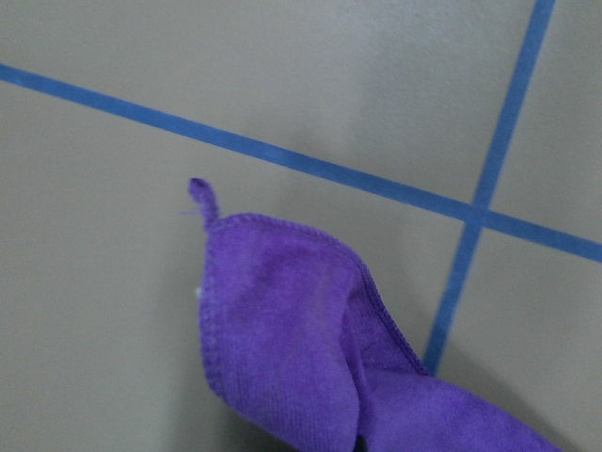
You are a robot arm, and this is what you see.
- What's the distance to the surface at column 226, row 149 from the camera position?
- 25.9 centimeters
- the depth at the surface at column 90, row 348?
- 27.0 centimeters
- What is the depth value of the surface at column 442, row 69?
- 24.5 centimeters
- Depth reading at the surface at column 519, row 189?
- 24.3 centimeters
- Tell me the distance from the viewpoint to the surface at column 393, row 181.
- 25.0 centimeters
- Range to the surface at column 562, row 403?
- 24.2 centimeters
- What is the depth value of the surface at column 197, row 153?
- 26.1 centimeters
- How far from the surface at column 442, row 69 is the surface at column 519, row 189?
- 8.0 centimeters
